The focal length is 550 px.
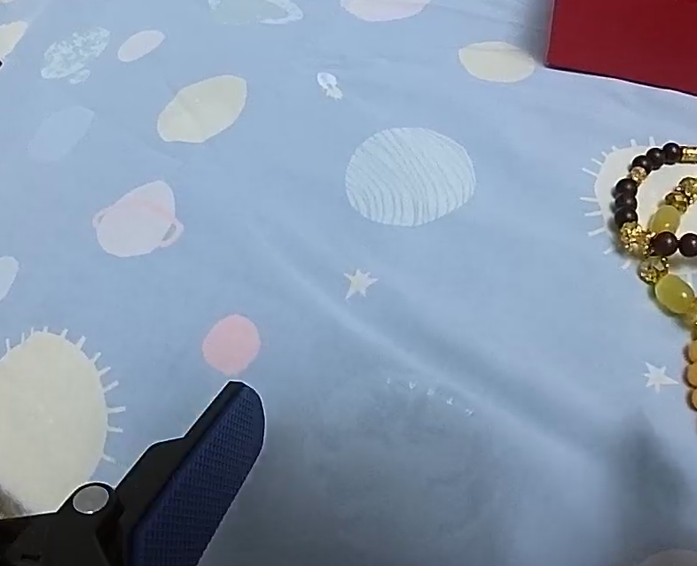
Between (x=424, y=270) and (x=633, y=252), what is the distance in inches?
2.66

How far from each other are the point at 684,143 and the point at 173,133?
0.212m

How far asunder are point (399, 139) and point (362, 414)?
4.16 inches

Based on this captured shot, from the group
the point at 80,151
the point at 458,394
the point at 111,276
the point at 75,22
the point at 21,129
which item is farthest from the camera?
the point at 75,22

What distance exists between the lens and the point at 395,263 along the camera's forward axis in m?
0.170

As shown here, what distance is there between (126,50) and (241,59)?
0.082 meters

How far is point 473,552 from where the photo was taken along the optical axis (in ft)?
0.399

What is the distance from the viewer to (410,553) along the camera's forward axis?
12.4 cm

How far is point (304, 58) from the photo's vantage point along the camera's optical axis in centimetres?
23.8

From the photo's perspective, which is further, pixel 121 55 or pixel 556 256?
pixel 121 55

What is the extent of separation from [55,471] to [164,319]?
0.064 meters

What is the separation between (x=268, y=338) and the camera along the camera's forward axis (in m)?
0.164

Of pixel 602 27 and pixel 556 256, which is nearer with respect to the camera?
pixel 556 256

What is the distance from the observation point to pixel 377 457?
139 mm

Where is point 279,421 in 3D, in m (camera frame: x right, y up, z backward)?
(-0.020, -0.038, -0.149)

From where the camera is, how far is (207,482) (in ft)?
0.313

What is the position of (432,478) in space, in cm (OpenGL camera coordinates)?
(1.9, -5.1, -13.4)

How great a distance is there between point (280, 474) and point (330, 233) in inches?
3.12

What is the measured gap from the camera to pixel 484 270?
6.47 inches

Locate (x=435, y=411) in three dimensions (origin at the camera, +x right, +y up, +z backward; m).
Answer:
(0.022, -0.035, -0.143)

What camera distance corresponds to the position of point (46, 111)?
252 millimetres

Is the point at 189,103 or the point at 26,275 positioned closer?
the point at 26,275

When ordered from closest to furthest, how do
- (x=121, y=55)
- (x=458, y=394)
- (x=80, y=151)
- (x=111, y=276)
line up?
(x=458, y=394), (x=111, y=276), (x=80, y=151), (x=121, y=55)
